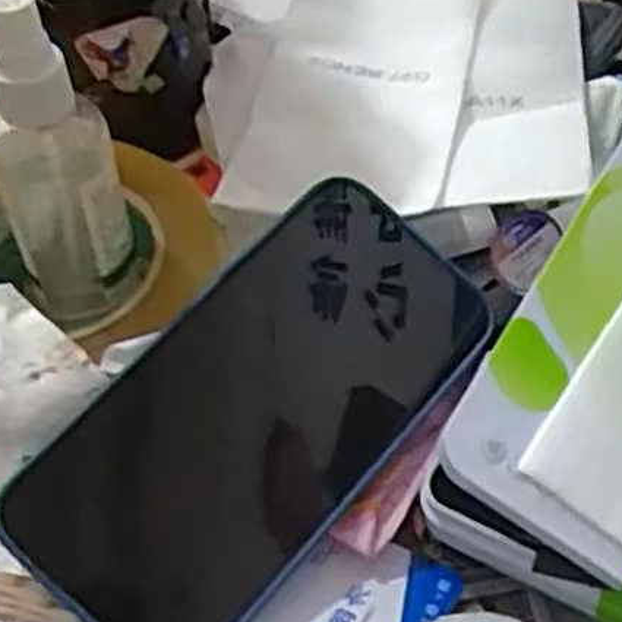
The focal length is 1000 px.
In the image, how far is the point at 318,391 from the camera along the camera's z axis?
0.38 m

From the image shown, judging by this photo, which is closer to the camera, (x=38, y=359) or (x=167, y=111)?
(x=38, y=359)

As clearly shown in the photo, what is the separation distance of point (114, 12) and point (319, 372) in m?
0.16

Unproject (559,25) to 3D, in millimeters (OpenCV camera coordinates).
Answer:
(110, -126, 438)

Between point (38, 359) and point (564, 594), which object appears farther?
point (38, 359)

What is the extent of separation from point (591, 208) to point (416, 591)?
13.3 centimetres

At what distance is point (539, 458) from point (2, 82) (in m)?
0.19

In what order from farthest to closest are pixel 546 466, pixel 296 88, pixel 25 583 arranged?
pixel 296 88, pixel 25 583, pixel 546 466

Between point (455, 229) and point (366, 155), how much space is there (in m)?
0.05

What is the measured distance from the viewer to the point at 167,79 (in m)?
0.42

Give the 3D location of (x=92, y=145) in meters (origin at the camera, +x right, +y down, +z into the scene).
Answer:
(-0.073, -0.056, 0.346)

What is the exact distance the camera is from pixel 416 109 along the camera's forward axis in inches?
15.99

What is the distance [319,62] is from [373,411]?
15.5 centimetres

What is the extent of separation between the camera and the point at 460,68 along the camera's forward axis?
1.387 feet

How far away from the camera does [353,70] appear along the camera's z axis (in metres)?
0.43

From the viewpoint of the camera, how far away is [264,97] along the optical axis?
41.1 centimetres

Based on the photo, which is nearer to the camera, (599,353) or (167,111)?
(599,353)

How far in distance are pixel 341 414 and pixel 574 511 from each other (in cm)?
13.2

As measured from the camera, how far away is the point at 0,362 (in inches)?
12.87

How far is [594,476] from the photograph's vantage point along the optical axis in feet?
0.89

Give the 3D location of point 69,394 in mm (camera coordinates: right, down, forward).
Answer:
(-76, 26, 323)

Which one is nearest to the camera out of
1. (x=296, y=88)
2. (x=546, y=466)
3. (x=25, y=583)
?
(x=546, y=466)

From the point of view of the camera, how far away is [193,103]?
443 millimetres
